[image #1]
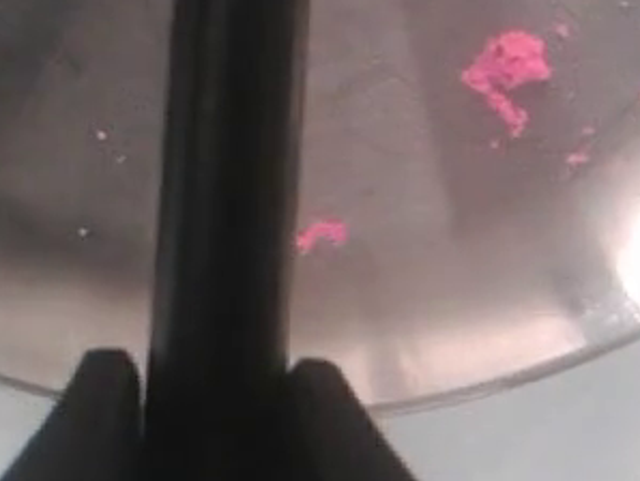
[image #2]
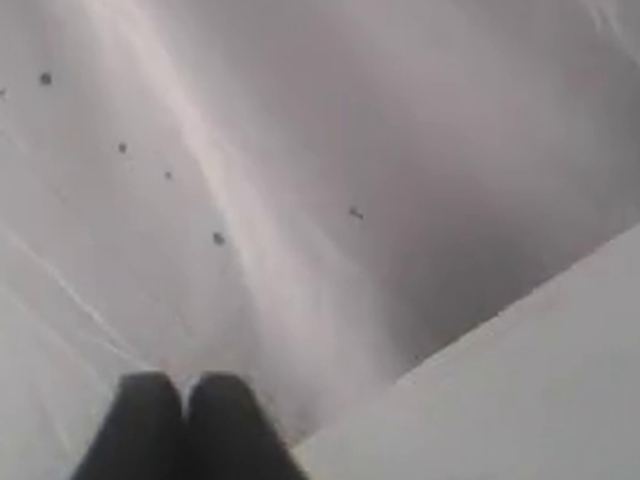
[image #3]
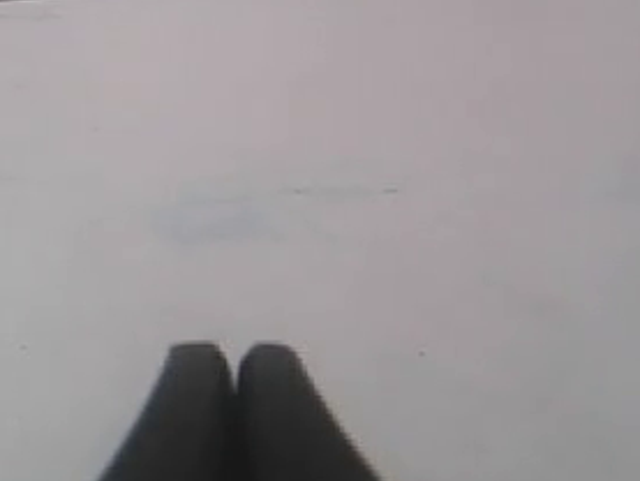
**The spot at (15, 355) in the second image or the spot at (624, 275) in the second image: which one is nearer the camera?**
the spot at (624, 275) in the second image

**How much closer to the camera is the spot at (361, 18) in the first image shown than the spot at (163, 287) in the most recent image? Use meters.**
0.313 m

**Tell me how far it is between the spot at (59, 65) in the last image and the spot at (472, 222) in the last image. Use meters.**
0.298 m

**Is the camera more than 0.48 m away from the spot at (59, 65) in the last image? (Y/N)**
Y

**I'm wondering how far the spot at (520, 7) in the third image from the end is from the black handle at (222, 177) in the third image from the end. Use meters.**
0.085 m

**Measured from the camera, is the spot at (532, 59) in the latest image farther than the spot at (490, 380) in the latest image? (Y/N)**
Y

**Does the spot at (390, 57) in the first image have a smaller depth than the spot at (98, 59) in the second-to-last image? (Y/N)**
Y

